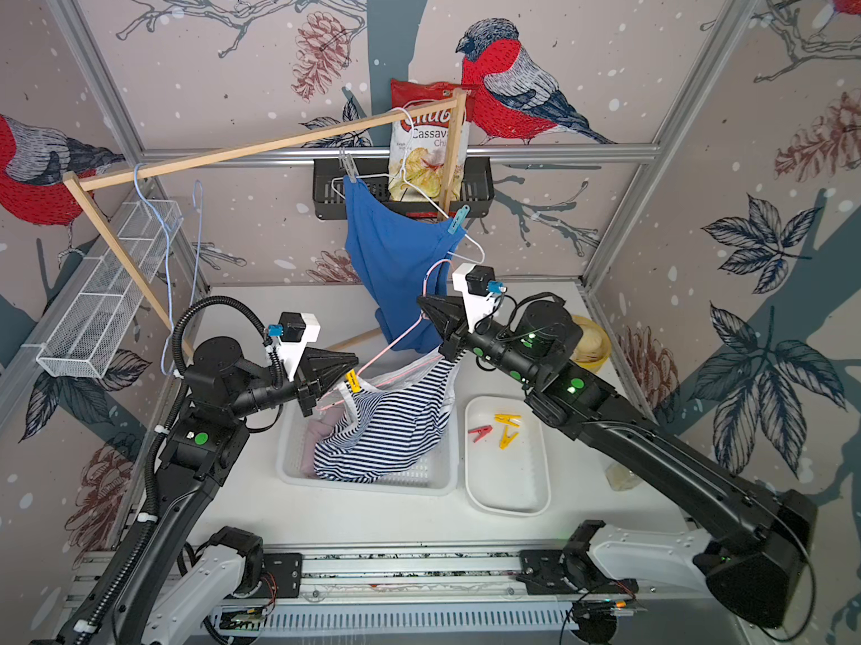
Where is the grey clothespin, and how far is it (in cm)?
(347, 160), 79.6 cm
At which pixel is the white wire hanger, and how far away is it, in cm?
(402, 174), 91.4 cm
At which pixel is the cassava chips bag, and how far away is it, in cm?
(419, 147), 87.0 cm
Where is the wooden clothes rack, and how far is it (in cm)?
(76, 183), 53.1 cm
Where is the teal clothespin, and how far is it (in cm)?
(457, 222), 71.7 cm
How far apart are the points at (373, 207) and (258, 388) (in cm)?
45.6
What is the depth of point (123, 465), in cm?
89.8
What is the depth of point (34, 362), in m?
0.630
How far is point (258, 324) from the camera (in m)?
0.519
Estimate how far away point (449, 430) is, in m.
0.833
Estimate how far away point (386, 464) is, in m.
0.798
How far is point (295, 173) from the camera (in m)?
1.025
